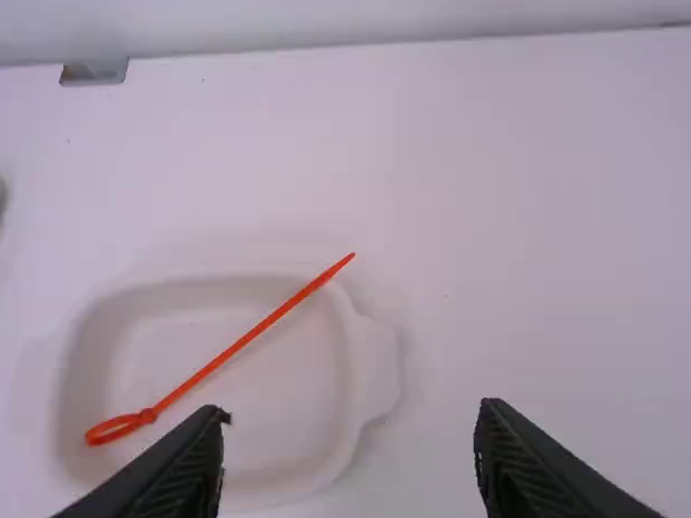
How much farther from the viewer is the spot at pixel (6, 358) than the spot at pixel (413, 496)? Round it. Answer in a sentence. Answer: The difference in camera distance, the spot at pixel (6, 358) minus the spot at pixel (413, 496), is 5 cm.
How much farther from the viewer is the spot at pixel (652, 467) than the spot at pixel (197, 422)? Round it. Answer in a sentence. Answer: The difference in camera distance, the spot at pixel (652, 467) minus the spot at pixel (197, 422), is 19 cm.
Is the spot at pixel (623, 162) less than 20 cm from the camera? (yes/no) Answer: no
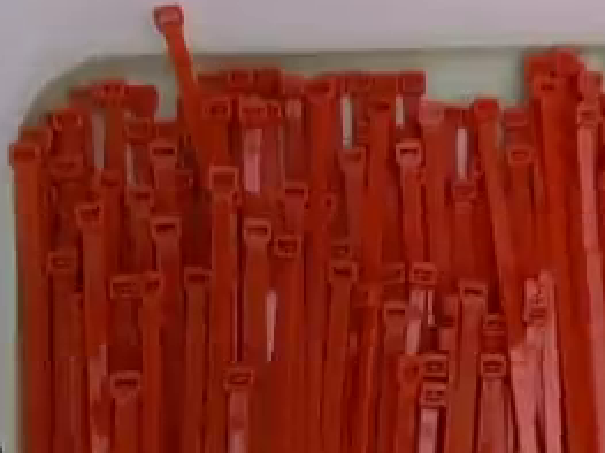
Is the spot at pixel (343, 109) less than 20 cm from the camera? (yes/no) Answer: no
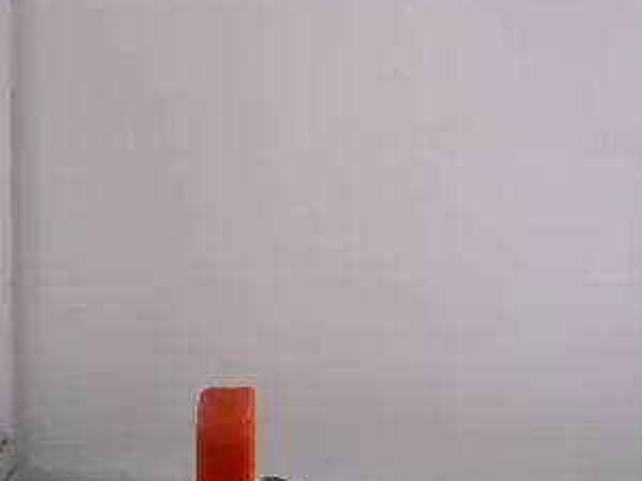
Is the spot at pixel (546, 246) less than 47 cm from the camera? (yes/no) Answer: no
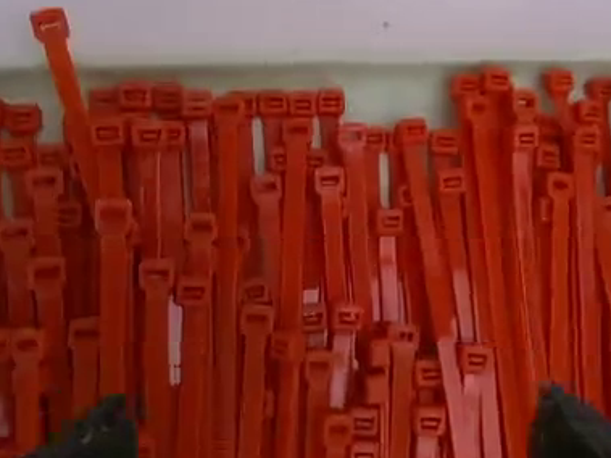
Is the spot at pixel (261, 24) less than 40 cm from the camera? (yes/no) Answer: yes
